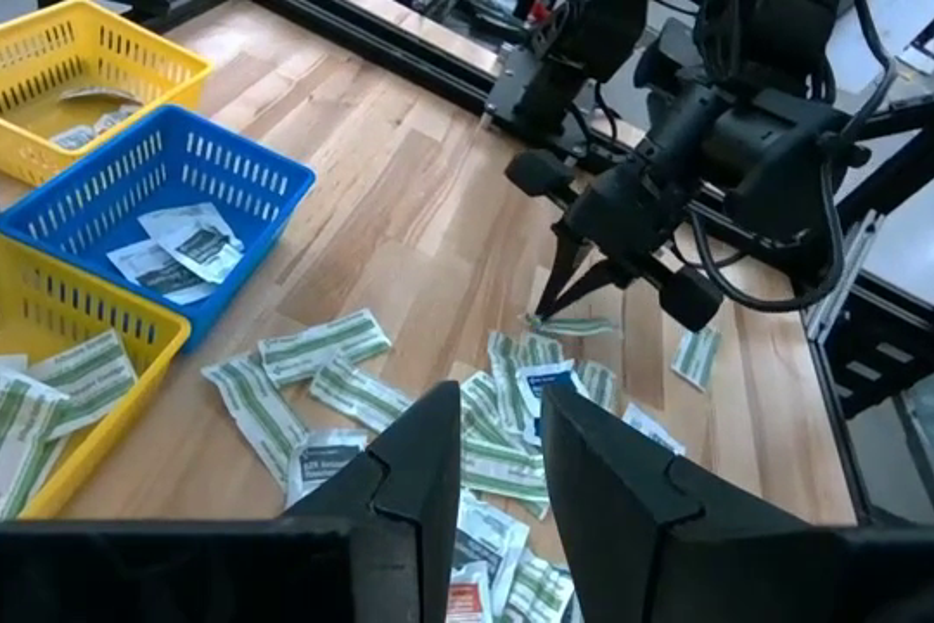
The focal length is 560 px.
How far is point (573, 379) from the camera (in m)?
0.426
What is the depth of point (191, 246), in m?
0.366
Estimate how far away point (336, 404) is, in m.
0.347
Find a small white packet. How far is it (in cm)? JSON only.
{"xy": [467, 590], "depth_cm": 30.1}
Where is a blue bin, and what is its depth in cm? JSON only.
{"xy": [175, 163], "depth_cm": 39.8}
